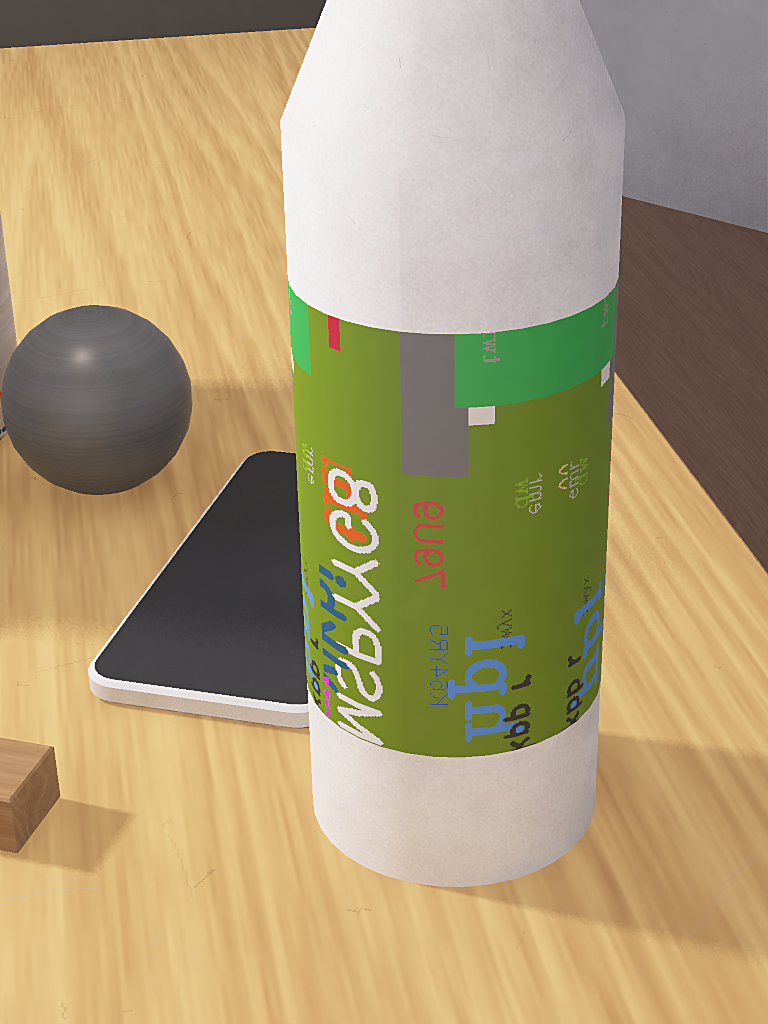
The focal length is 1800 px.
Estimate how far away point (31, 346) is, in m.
0.614
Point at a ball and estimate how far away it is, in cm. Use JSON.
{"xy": [96, 399], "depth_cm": 60.2}
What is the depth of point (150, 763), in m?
0.501
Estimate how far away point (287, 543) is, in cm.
59.3
